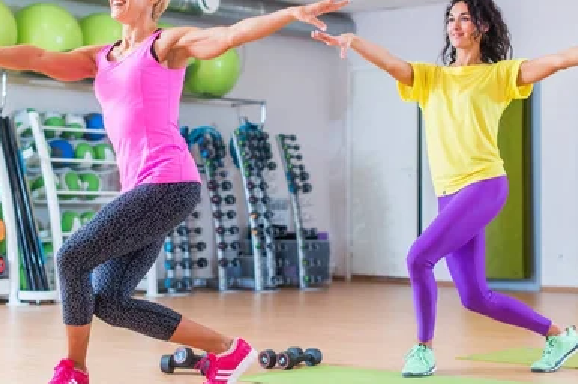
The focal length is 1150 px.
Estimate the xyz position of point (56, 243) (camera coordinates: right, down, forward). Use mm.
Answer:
(-1684, 375, 8300)

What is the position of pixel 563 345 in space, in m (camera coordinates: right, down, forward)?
(1.05, 0.59, 4.45)

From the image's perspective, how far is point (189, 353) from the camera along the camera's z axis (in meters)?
4.18

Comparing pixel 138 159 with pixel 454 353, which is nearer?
pixel 138 159

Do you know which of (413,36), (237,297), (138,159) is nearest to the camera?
(138,159)

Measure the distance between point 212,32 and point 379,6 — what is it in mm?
7964

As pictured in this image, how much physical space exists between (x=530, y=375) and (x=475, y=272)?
0.44m

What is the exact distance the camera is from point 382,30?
11430 millimetres

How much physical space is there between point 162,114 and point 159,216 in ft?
1.01

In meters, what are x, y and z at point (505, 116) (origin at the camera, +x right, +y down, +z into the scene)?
(1.95, -0.68, 10.44)

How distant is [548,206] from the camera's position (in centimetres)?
1034

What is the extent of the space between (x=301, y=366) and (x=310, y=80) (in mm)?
7347

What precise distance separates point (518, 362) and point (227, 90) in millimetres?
5508

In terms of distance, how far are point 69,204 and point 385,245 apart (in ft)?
11.7

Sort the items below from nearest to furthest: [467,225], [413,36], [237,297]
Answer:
[467,225] → [237,297] → [413,36]

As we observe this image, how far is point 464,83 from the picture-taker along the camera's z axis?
4.27 m

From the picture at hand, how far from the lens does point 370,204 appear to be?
1154cm

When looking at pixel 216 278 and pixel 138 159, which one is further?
pixel 216 278

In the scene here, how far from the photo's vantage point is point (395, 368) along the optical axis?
452 centimetres

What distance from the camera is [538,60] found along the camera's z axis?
415 cm

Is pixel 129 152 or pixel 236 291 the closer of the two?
pixel 129 152

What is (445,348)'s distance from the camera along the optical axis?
531cm

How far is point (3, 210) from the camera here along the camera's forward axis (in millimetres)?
8047
